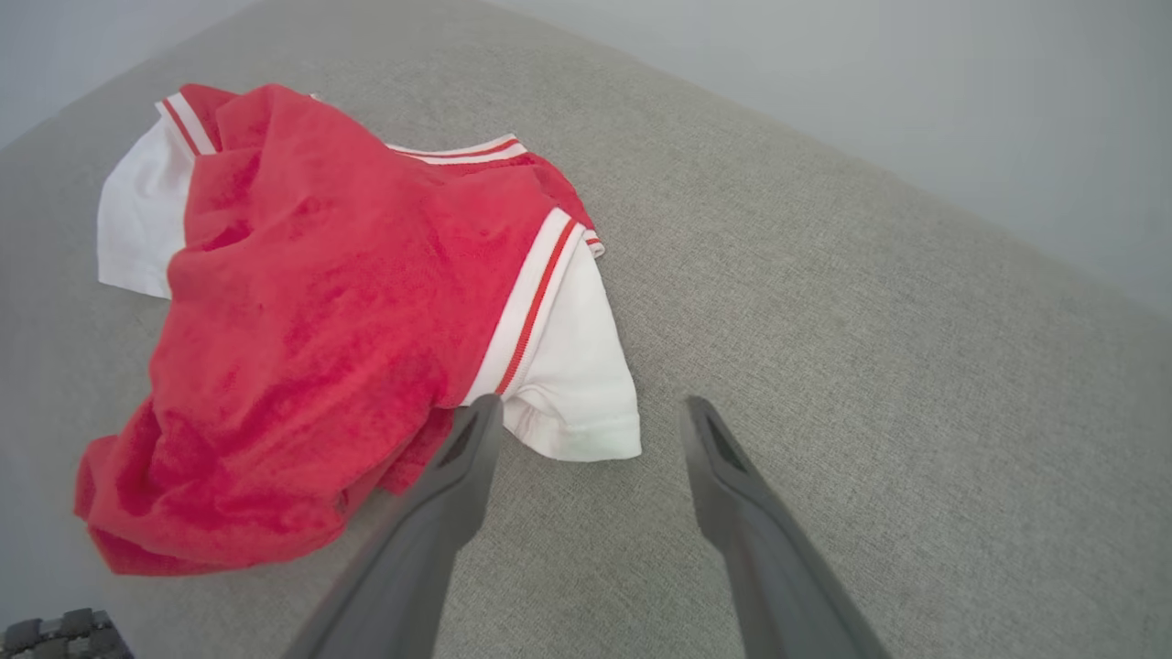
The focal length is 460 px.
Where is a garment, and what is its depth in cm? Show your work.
Location: (372, 268)
Opposite edges: (163, 329), (614, 329)
Span in the image = 614 − 163 = 451 px
Physical span ≈ 17.4 cm
Distance from the camera = focal length × physical span ÷ span in the image = 460 × 17.4 ÷ 451 = 17.7 cm
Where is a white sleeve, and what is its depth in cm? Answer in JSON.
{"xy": [144, 190], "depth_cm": 25.1}
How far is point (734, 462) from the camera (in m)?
0.089
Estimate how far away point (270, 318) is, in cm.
15.7
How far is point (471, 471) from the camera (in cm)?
8.6
